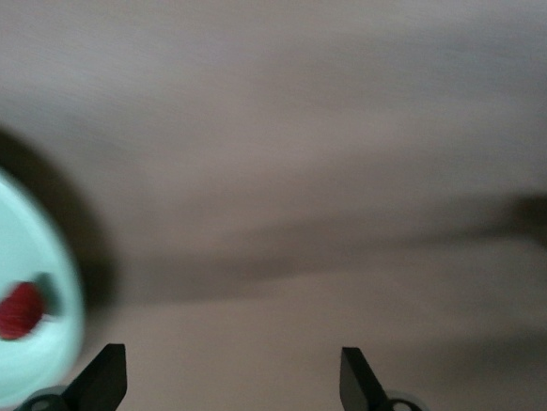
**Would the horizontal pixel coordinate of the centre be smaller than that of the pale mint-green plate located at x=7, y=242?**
No

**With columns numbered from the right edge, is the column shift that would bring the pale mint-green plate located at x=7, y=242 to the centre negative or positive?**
Negative

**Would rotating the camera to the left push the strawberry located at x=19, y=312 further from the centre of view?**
No

